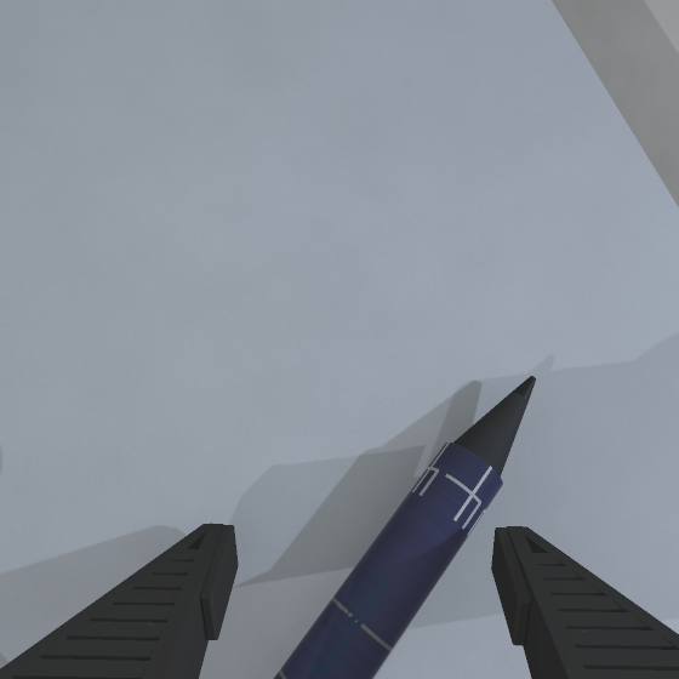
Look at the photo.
How far is the spot at pixel [241, 68] displaced vertically from the end effector's aim, in the end effector frame? Round it. Write numbers in words.
four inches up
Does the spot at pixel [178, 0] appear on the left or right relative to the tool tip?
left
Gripper fingertips — closer to the spot at pixel [346, 255] or the marker seen at [410, 552]?
the marker seen at [410, 552]
So how far away from us is the spot at pixel [241, 68] in this picture? Round it. Write numbers in words.
six inches
To aim at the spot at pixel [178, 0], must I shift up or down in what my camera sees?
up
If the gripper were to line up with the spot at pixel [241, 68], would it shift left or right?
left
